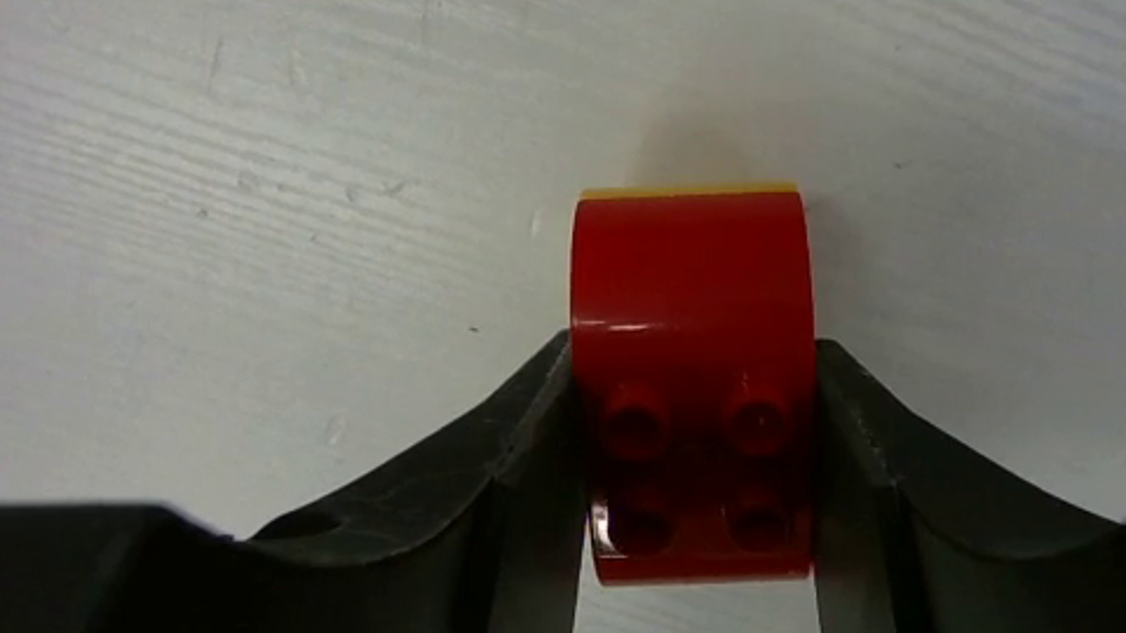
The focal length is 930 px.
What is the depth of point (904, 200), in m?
0.159
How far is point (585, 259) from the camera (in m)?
0.127
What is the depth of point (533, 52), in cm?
15.2
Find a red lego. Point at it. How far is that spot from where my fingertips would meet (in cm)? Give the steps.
Where the fingertips would meet: at (696, 355), depth ≈ 14.9 cm
Red lego: at (690, 282), depth ≈ 12.5 cm
Ahead = object depth - fingertip depth = 12.5 - 14.9 = -2.4 cm
Right of the fingertips ≈ -0.1 cm
Down from the fingertips ≈ -1.3 cm
Total distance = √(ahead² + right² + down²) = √((-2.4)² + (-0.1)² + (-1.3)²) = 2.7 cm
